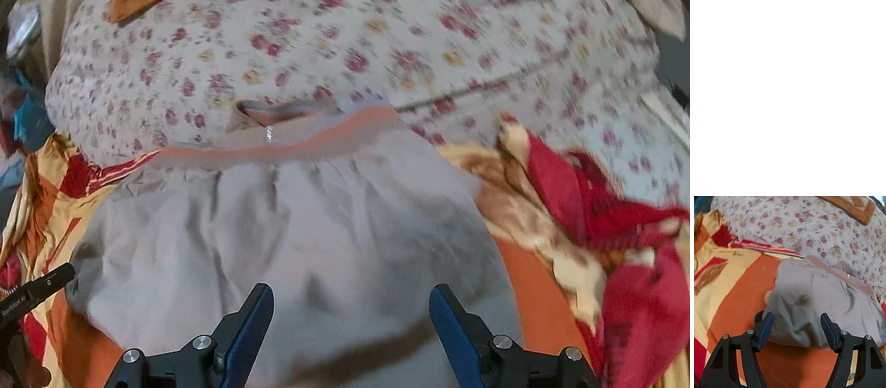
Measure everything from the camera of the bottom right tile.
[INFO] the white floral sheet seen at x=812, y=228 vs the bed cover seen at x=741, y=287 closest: bed cover
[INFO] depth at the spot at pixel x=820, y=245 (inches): 11.7
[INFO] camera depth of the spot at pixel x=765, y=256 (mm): 285
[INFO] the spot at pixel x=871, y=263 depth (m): 0.304
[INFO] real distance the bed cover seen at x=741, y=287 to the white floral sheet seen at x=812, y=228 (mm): 315
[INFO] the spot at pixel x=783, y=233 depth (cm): 28.8
